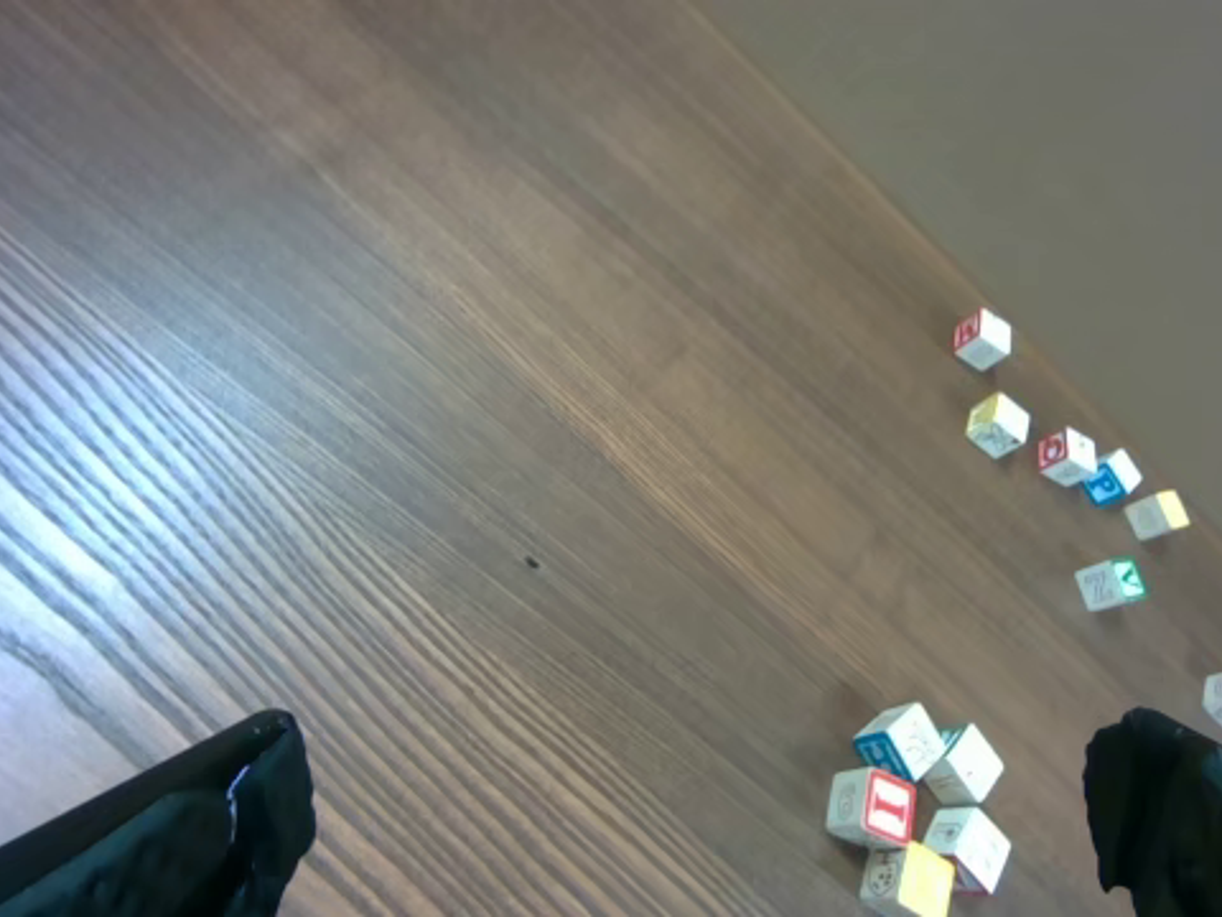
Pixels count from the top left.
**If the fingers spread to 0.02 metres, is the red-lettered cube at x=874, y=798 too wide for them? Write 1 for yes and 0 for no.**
1

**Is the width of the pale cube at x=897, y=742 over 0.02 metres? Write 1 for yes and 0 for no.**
1

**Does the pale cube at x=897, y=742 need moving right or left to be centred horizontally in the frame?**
left

